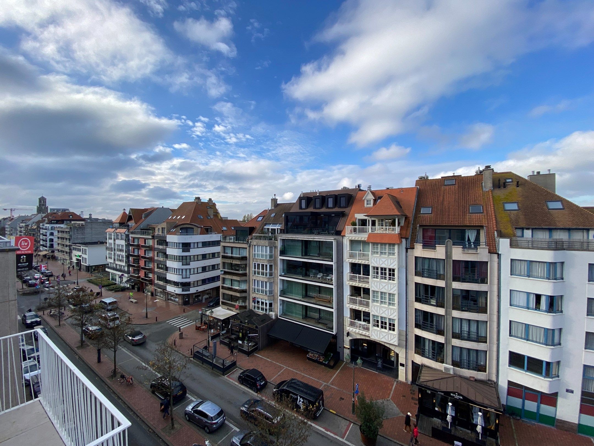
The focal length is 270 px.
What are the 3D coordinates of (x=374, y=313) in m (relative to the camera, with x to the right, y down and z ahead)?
(8.36, 9.69, 28.77)

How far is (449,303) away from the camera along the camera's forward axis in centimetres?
2448

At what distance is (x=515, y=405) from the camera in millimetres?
22547

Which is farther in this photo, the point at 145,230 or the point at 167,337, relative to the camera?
the point at 145,230

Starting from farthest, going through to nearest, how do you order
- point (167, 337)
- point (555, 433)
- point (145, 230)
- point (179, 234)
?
point (145, 230) > point (179, 234) > point (167, 337) > point (555, 433)

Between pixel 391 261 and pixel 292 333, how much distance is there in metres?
15.4

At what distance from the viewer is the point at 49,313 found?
4353 centimetres

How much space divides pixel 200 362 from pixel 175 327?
12225 mm

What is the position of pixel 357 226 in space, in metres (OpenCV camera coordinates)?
(7.05, 0.43, 31.08)

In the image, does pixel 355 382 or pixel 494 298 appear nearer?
pixel 494 298

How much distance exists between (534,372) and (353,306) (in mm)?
15650

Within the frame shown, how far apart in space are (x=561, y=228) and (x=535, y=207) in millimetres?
2852

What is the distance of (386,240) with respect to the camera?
2748 centimetres

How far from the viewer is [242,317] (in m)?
36.2

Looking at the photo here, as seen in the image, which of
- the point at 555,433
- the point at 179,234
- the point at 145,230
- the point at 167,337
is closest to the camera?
the point at 555,433

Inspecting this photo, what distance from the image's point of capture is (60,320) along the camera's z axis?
42.3 metres

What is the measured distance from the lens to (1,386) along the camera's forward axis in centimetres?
1013

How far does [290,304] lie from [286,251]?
7235mm

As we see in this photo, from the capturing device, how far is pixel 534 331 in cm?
2150

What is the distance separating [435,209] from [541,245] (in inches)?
362

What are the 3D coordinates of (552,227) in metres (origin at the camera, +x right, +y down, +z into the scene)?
(21.87, 0.39, 22.86)

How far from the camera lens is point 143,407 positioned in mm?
23766

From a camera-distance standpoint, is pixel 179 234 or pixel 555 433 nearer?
pixel 555 433
